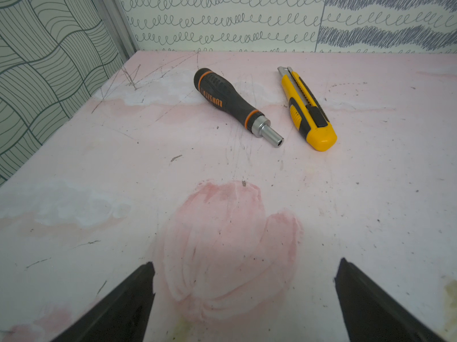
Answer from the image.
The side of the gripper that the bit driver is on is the left.
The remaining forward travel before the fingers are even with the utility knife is 166 mm.
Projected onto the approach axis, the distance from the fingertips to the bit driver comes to 181 mm.
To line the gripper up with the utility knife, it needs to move 69 mm to the right.
